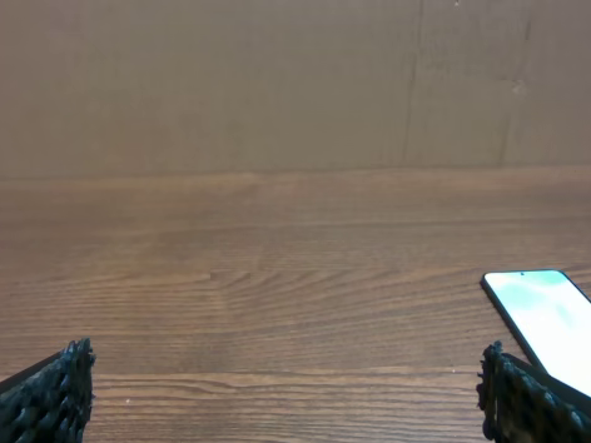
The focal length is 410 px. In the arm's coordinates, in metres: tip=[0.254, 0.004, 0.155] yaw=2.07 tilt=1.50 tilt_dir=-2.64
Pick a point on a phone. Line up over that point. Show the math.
Phone: at (575, 346)
Spot straight below the gripper: below the image
Gap right in the image ≈ 0.209 m
Gap up in the image ≈ 0.151 m
Image right, in the arm's axes = (cos(yaw), sin(yaw)) = (cos(2.07), sin(2.07)) = (-0.479, 0.878)
Image up, in the arm's axes = (-sin(yaw), cos(yaw)) = (-0.878, -0.479)
Move = gap right × image right + gap up × image up = 0.209 × (-0.479, 0.878) + 0.151 × (-0.878, -0.479) = (-0.233, 0.111) m
Target = tip + move = (0.254, 0.004) + (-0.233, 0.111) = (0.021, 0.115) m
Distance to move = √((-0.233)² + 0.111²) = 0.258 m
Lined up already (within 0.02 m)? 0.258 ≥ 0.02, so no
